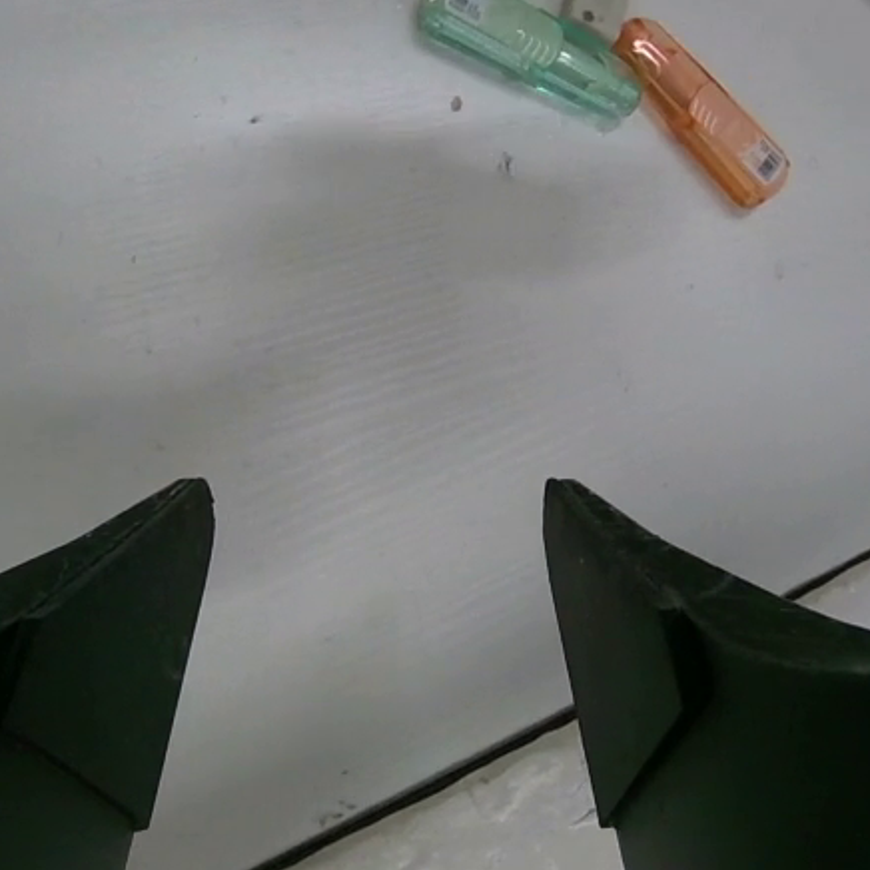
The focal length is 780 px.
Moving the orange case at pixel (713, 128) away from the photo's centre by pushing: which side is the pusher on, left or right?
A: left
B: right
A
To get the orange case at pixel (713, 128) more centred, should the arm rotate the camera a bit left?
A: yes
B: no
B
